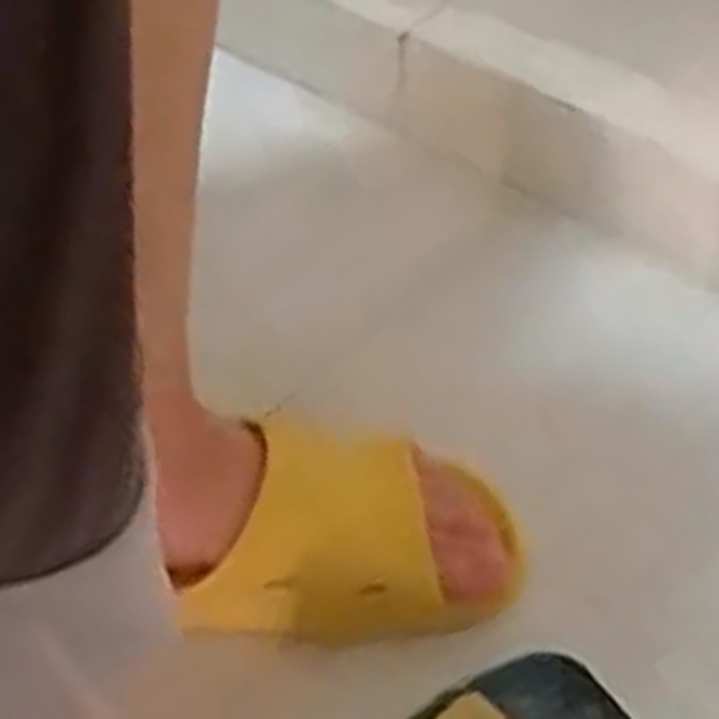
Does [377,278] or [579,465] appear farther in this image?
[377,278]

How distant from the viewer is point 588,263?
0.845m

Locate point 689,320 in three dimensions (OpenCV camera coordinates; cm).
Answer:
(18.8, -2.2, 81.7)

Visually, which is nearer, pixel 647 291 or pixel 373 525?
pixel 373 525

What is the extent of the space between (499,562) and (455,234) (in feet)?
0.943

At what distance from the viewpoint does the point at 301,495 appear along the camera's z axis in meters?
0.645

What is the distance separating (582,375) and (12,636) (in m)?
0.564

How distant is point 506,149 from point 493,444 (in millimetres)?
204

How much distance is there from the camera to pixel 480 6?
0.927 m

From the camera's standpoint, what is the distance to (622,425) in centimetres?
78.6

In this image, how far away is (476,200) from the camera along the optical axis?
0.878 metres

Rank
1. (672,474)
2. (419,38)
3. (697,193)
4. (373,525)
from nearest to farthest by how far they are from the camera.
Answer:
1. (373,525)
2. (672,474)
3. (697,193)
4. (419,38)

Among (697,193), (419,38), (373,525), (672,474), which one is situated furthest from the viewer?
(419,38)

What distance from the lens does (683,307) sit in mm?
822

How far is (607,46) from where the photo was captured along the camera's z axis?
0.893 meters

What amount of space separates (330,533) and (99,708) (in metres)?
0.351

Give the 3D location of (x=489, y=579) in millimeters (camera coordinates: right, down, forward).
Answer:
(58, 98, 627)

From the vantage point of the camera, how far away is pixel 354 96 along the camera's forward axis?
0.925m

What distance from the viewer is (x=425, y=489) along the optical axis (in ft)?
2.160

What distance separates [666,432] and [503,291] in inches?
5.10

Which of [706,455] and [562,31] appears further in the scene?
[562,31]

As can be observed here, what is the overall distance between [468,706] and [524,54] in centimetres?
49.8

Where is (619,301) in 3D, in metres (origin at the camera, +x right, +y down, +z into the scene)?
(0.151, -0.034, 0.829)
